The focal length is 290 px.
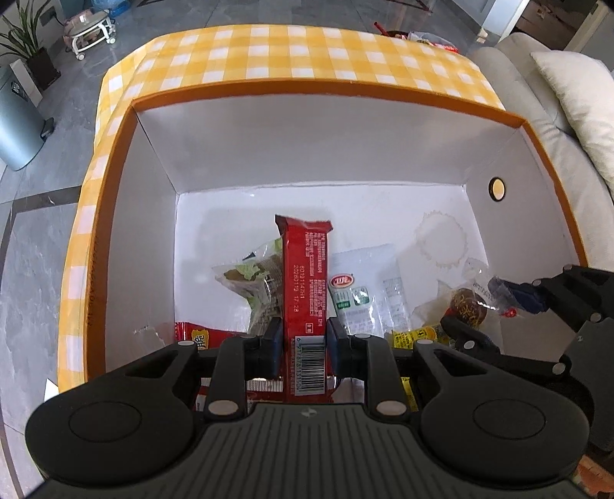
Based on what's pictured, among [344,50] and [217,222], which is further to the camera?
[344,50]

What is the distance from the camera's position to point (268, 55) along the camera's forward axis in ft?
1.027

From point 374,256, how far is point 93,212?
0.869 ft

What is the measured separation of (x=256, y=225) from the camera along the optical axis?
0.759 ft

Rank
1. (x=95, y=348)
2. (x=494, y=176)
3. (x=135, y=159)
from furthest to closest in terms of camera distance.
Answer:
1. (x=494, y=176)
2. (x=135, y=159)
3. (x=95, y=348)

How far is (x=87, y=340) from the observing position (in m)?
0.089

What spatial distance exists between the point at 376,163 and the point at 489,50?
2.303 feet

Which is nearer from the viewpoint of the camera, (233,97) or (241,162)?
(233,97)

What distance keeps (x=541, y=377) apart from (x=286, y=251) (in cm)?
15.0

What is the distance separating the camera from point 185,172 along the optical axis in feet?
0.669

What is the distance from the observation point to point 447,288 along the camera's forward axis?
0.233 metres

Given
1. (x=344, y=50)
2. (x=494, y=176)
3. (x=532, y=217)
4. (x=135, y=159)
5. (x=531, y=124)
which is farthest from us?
(x=531, y=124)

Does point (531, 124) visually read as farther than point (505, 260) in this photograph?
Yes

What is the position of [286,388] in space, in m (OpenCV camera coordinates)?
(-0.011, 0.066, 0.134)

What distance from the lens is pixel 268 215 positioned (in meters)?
0.235

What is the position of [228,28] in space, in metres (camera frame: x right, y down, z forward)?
(-0.128, -0.364, 0.335)

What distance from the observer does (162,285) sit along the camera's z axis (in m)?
0.184

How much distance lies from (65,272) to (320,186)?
25.4cm

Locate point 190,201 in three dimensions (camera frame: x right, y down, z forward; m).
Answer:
(-0.101, -0.048, 0.230)

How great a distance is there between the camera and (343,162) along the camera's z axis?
22.2 cm

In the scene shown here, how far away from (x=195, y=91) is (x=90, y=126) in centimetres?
99.3

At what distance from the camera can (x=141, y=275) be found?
148 millimetres

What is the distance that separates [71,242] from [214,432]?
0.262m
